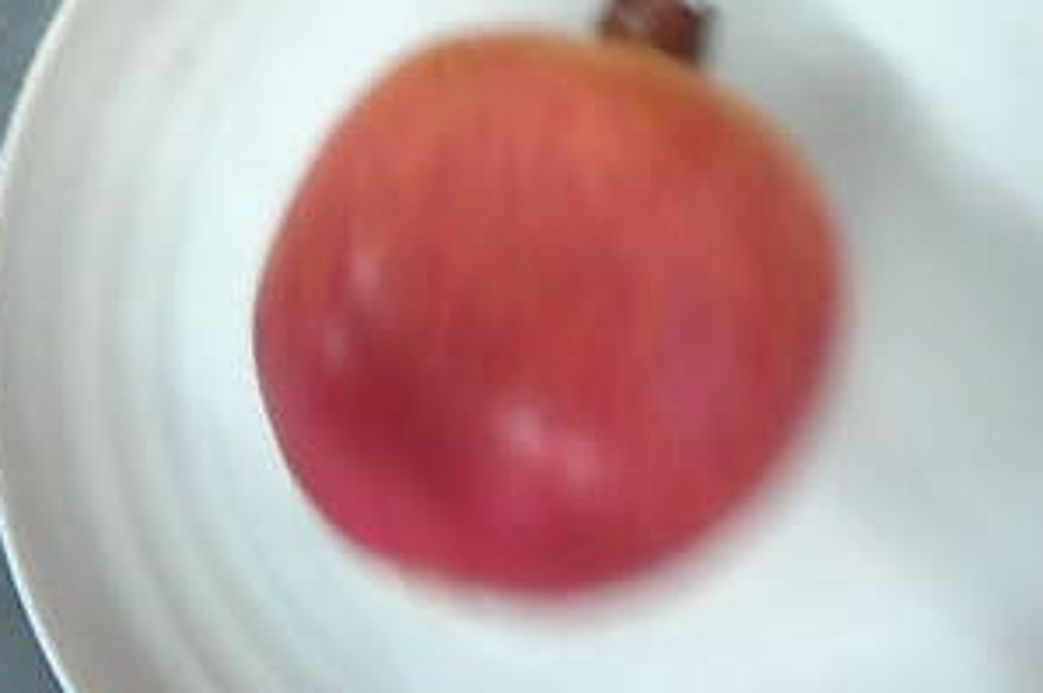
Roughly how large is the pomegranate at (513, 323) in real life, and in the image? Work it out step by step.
Physical span ≈ 7.3 cm
Edge pixels: (291, 470), (790, 141)
Span in pixels = sqrt((790 - 291)^2 + (470 - 141)^2) = 598 px
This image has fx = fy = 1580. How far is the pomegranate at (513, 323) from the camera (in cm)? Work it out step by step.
Distance = focal length * physical span / span in pixels = 1580 * 7.3 / 598 = 19.3 cm
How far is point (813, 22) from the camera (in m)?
0.24
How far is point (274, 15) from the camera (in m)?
0.26
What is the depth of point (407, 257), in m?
0.18
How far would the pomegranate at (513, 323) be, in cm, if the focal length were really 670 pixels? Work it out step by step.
Distance = focal length * physical span / span in pixels = 670 * 7.3 / 598 = 8.2 cm
